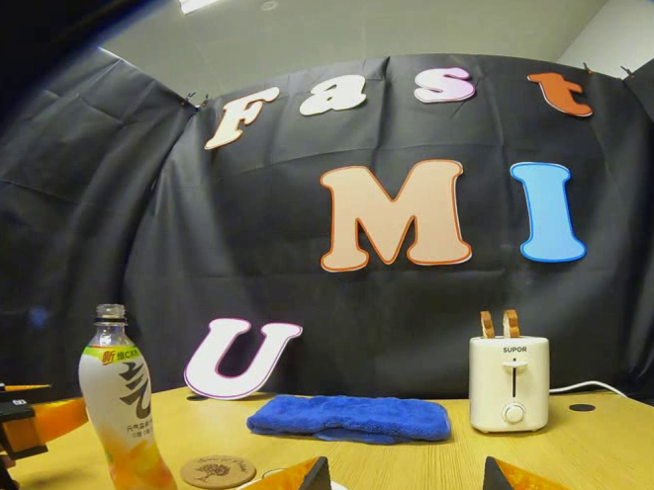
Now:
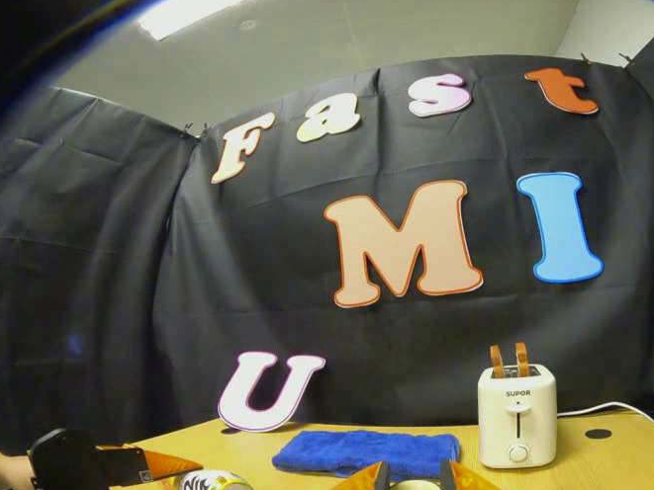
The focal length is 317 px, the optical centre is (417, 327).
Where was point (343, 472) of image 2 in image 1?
[325, 435]
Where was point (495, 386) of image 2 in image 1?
[490, 343]
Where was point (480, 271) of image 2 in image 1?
[469, 245]
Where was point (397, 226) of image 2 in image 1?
[391, 197]
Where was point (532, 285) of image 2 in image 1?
[518, 263]
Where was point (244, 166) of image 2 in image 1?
[241, 134]
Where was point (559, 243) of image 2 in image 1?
[546, 226]
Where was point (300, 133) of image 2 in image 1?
[303, 107]
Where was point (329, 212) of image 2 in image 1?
[325, 179]
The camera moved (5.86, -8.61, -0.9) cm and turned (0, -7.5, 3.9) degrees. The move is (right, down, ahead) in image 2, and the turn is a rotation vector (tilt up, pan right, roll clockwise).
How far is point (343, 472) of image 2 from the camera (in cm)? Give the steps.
Match in image 1: (325, 435)
Lens distortion: too large to triangulate
Depth: about 48.3 cm
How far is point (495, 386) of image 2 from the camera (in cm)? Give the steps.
Match in image 1: (490, 343)
Lens distortion: too large to triangulate
Depth: about 47.1 cm
